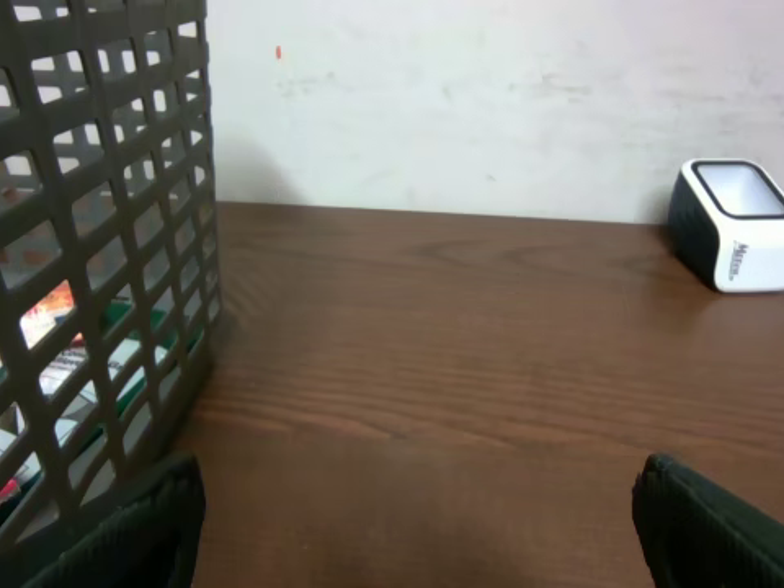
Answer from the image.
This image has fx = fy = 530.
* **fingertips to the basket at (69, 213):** 159 millimetres
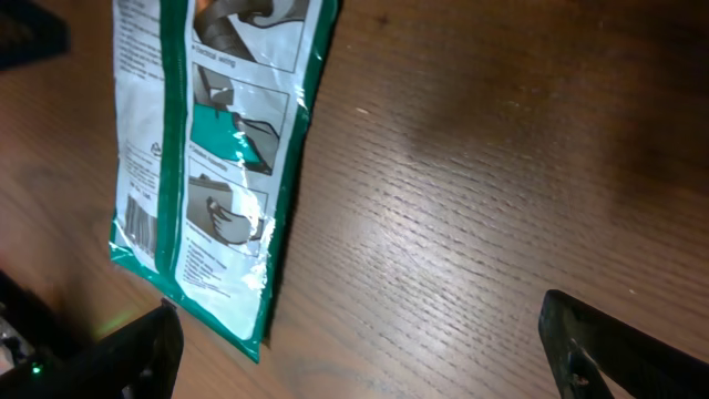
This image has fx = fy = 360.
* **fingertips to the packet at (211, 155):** 120 millimetres
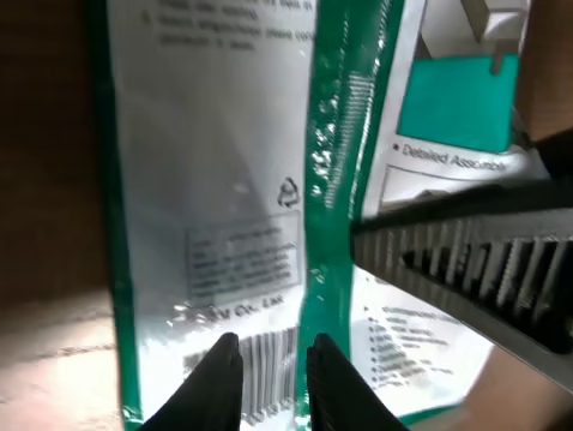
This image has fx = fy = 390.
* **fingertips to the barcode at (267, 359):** 28 millimetres
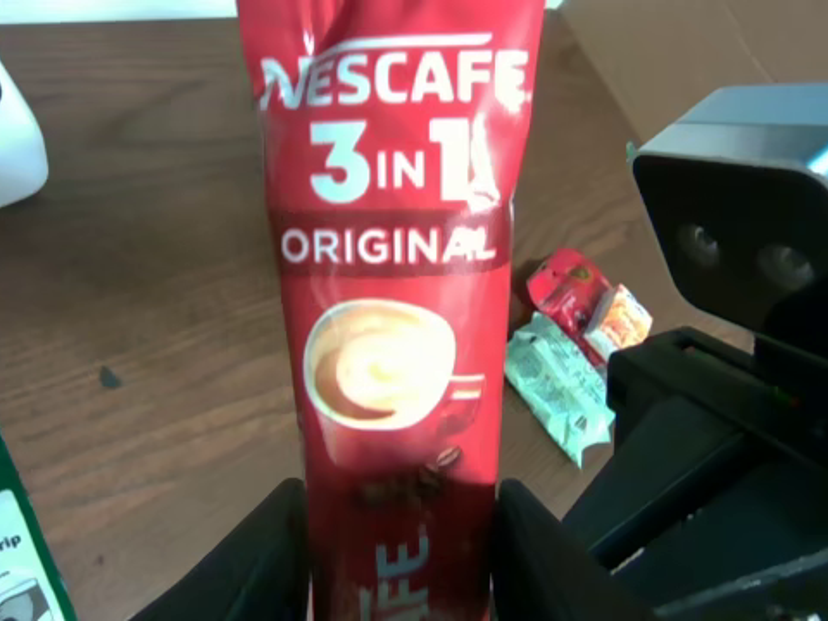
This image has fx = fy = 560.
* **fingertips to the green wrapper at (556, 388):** 428 millimetres
